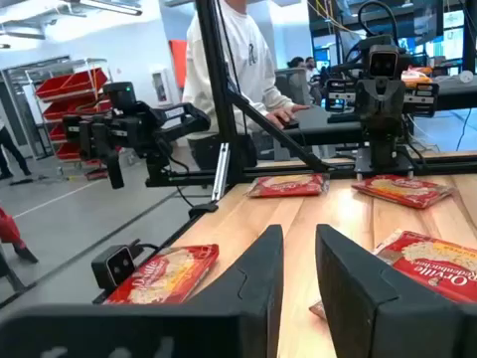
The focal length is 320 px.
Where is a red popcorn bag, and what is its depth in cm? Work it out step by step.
Pixel: (308, 184)
Edge pixels: (248, 187), (328, 184)
Span in the image = √((328 - 248)² + (187 - 184)²) = 80 px
Real span ≈ 18.4 cm
Depth = focal length · real span / span in the image = 320 · 18.4 / 80 = 73.6 cm
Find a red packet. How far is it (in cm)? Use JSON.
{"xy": [414, 193], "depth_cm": 59.1}
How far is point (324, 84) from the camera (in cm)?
57.0
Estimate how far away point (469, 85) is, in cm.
95.4
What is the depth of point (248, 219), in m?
0.617
